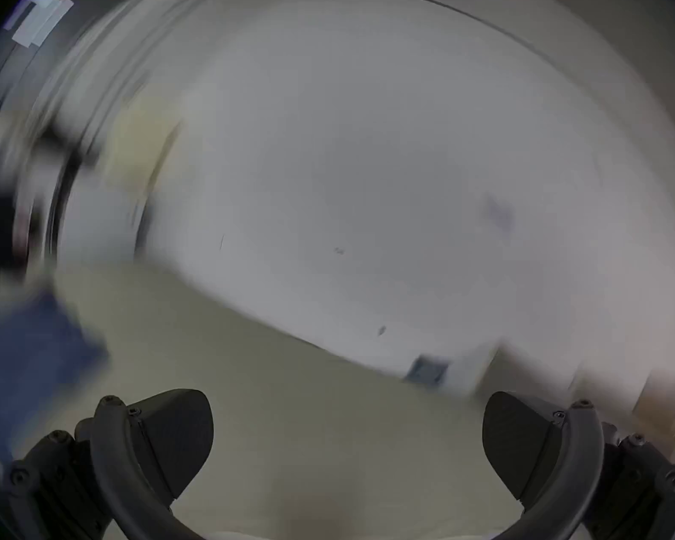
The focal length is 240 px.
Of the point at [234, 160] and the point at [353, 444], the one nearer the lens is the point at [353, 444].
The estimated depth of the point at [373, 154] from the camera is 1.074 m.
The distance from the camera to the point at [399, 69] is 1.012 m.
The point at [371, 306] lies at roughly 1.125 m from the camera.
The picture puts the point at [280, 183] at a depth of 1.157 m.
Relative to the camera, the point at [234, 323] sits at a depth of 1.198 m.
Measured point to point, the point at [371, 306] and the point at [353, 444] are 0.692 m apart.
